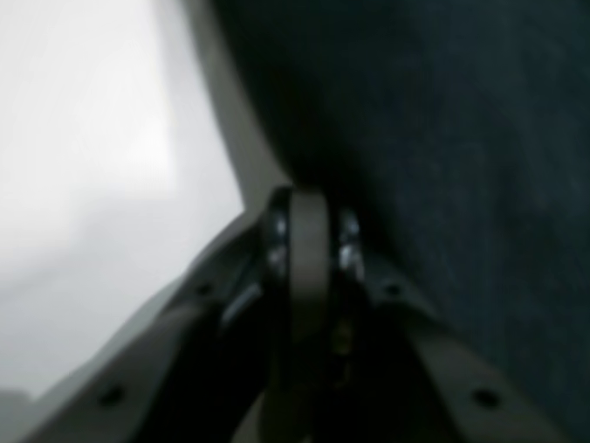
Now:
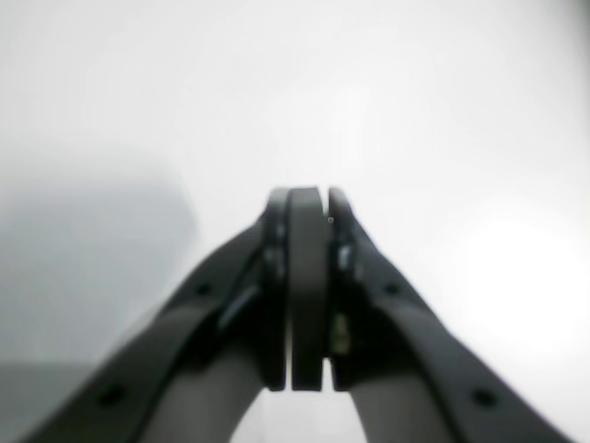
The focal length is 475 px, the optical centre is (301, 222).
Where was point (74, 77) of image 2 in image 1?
out of view
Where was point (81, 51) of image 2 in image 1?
out of view
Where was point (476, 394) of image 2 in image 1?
on the gripper
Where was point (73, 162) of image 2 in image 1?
out of view
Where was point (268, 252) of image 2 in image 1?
on the gripper
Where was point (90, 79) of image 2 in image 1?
out of view
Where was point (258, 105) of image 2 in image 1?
out of view
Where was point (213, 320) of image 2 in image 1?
on the gripper
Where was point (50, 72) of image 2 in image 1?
out of view
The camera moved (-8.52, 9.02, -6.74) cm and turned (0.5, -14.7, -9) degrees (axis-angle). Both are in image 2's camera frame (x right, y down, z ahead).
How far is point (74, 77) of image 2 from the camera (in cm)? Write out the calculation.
Match in image 1: out of view, so can't triangulate
Depth by eye ≈ 16.6 cm
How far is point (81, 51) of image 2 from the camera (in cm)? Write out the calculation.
Match in image 1: out of view, so can't triangulate
Depth by eye ≈ 16.6 cm
